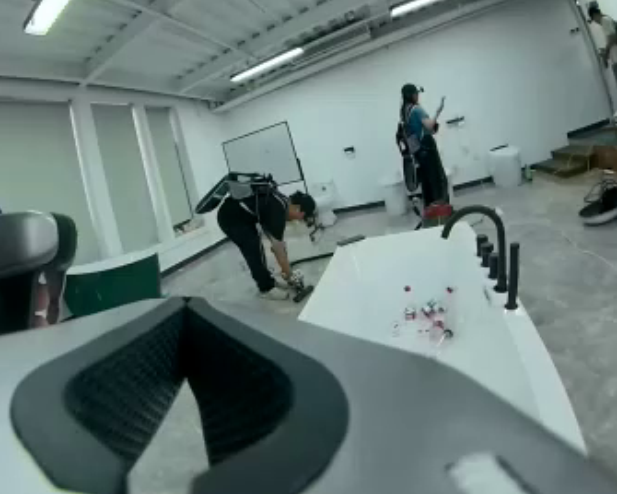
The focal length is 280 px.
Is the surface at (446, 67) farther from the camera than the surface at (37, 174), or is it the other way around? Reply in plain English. Comparing the surface at (37, 174) and the surface at (446, 67), the more distant object is the surface at (446, 67).
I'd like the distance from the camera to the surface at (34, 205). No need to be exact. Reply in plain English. The camera is separated from the surface at (34, 205) by 7 feet.
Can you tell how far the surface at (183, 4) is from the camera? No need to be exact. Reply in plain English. The surface at (183, 4) is at a depth of 5 feet.
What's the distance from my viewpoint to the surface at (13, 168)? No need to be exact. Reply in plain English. From the viewpoint of this photo, the surface at (13, 168) is 6 feet away.
